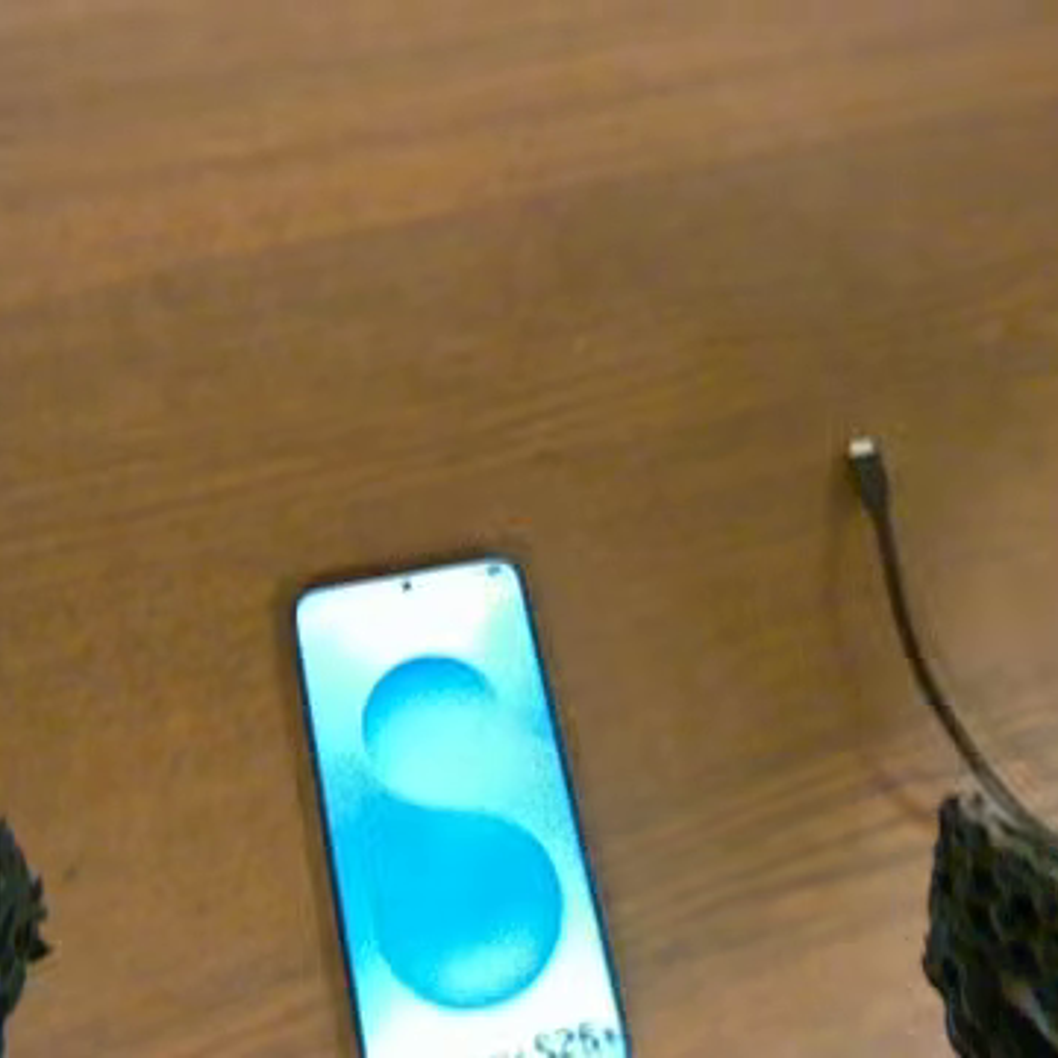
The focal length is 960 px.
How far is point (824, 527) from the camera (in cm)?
33.9
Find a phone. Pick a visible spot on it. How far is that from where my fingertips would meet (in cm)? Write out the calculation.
Where the fingertips would meet: pixel (478, 869), depth ~ 9.5 cm
Phone: pixel (474, 950), depth ~ 27.6 cm
Forward = object depth - fingertip depth = 27.6 - 9.5 = 18.1 cm
Right of the fingertips ~ -0.3 cm
Down from the fingertips ~ 8.8 cm
Total distance = sqrt(forward**2 + right**2 + down**2) = sqrt(18.1**2 + (-0.3)**2 + 8.8**2) = 20.1 cm
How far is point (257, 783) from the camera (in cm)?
29.0
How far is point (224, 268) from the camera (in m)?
0.345
